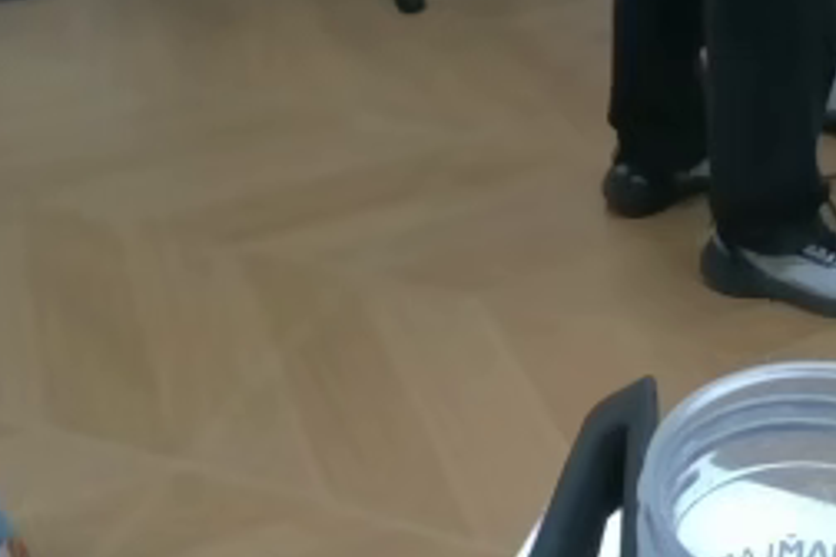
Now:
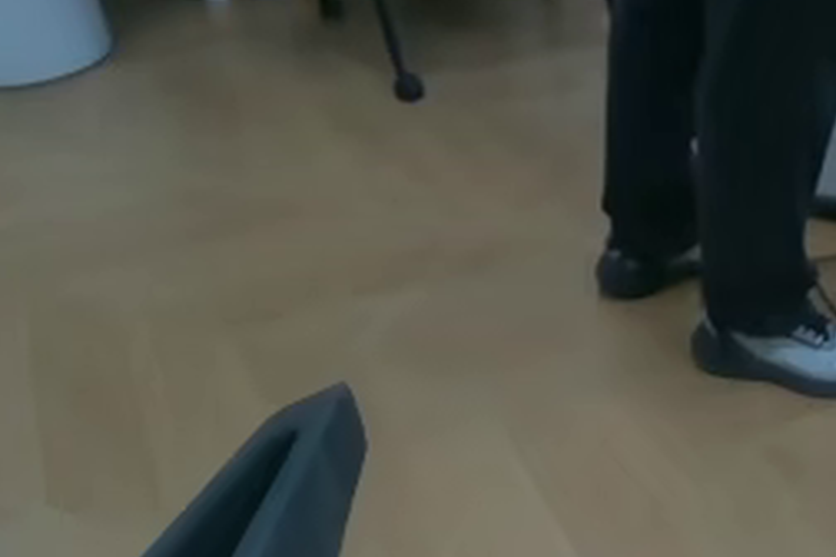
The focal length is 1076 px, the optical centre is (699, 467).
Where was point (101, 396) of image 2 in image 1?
[99, 312]
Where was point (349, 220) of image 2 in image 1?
[350, 134]
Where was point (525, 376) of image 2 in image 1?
[531, 293]
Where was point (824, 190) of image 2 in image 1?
out of view
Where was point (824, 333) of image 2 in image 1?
out of view
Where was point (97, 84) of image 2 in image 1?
out of view
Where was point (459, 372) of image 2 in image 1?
[463, 290]
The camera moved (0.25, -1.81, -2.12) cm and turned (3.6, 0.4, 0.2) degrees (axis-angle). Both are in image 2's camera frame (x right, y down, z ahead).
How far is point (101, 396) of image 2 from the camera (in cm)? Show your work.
Match in image 1: (99, 312)
Lens distortion: small
Corrected for the turn = (99, 312) rotated by (-3.6, -0.4, -0.2) degrees = (93, 382)
Shift in y = 382 − 396 = -14 px
Pixels from centre = 382 − 467 = -85 px
Depth = (focal length × move down − pixels from centre × move ahead) ÷ shift = (1076 × (-1.81) − (-85) × (-2.12)) ÷ (-14) = (-1947.56 − 180.2) ÷ (-14) = -2127.76 ÷ (-14) = 152.0 cm
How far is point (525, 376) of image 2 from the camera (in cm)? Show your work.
Match in image 1: (531, 293)
Lens distortion: small
Corrected for the turn = (531, 293) rotated by (-3.6, -0.4, -0.2) degrees = (524, 362)
Shift in y = 362 − 376 = -14 px
Pixels from centre = 362 − 467 = -105 px
Depth = (focal length × move down − pixels from centre × move ahead) ÷ shift = (1076 × (-1.81) − (-105) × (-2.12)) ÷ (-14) = (-1947.56 − 222.6) ÷ (-14) = -2170.16 ÷ (-14) = 155.0 cm
